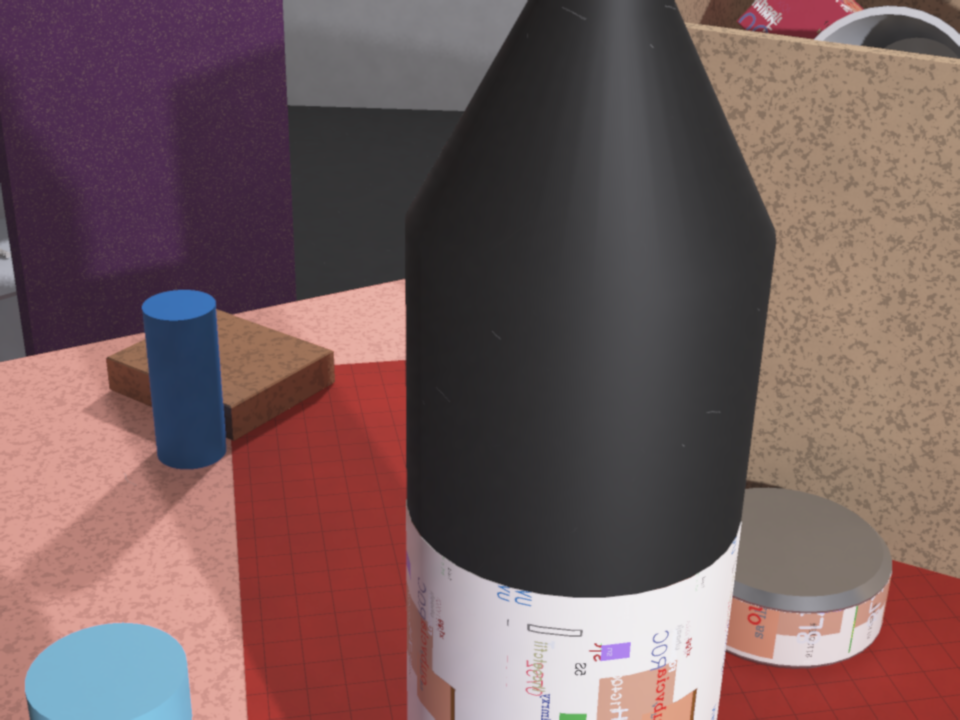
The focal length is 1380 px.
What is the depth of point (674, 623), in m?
0.337
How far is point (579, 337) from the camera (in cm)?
29.4
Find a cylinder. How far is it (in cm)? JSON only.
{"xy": [185, 378], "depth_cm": 64.2}
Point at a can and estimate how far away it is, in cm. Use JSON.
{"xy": [805, 581], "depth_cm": 53.4}
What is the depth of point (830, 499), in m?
0.611
